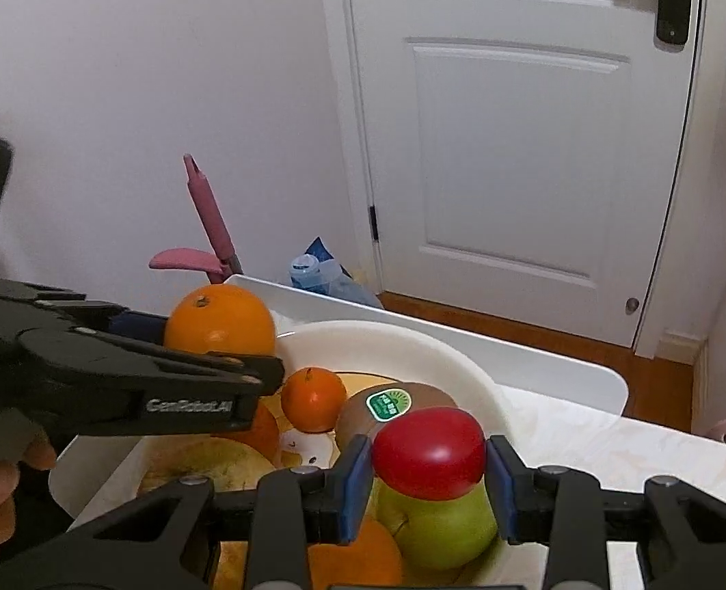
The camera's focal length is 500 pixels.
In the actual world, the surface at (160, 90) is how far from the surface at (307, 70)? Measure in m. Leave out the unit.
0.429
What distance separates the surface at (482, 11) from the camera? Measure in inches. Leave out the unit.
37.0
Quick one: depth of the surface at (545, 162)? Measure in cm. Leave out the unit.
108.0
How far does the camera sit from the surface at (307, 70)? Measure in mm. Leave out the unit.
1110
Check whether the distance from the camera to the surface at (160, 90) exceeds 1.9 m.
no
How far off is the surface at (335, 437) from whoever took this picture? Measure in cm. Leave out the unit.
25.4
